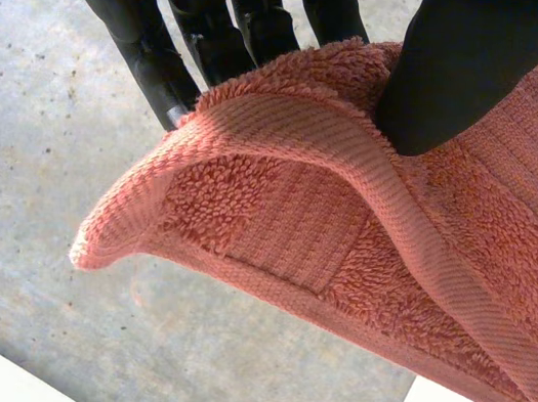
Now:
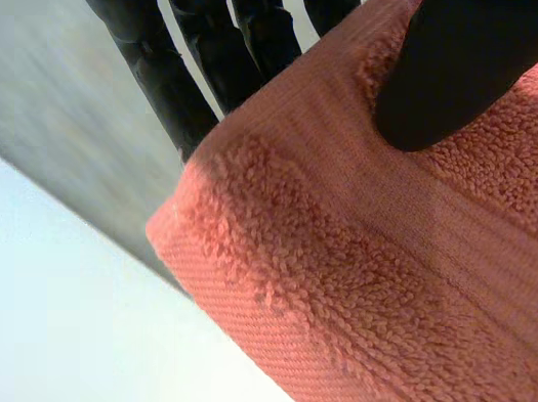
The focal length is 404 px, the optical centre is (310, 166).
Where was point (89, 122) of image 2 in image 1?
[162, 364]
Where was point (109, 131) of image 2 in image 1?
[178, 368]
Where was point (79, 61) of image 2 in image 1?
[150, 316]
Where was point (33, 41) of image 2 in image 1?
[115, 307]
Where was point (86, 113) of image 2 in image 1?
[159, 356]
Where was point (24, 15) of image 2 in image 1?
[108, 289]
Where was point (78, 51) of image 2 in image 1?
[149, 308]
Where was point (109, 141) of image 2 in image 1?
[178, 377]
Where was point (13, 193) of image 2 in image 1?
out of view
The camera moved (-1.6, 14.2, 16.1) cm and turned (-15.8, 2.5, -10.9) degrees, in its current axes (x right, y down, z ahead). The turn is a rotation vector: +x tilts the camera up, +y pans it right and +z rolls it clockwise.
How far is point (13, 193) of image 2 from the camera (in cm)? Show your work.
Match in image 1: out of view, so can't triangulate
Depth by eye ≈ 48.4 cm
